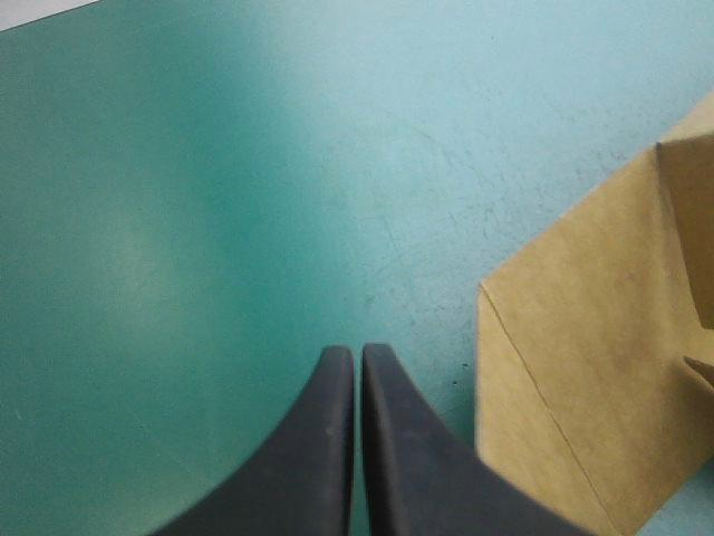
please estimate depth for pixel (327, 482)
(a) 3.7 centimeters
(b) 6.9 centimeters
b
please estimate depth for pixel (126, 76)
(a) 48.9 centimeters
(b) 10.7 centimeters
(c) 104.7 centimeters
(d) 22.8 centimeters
a
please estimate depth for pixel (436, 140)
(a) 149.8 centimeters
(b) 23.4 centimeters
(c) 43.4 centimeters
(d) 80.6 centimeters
c
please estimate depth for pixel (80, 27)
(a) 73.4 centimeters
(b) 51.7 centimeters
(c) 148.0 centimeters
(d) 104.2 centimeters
b
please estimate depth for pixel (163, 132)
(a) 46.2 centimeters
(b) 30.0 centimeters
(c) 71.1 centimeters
a
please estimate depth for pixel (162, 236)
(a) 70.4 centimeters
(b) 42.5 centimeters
b
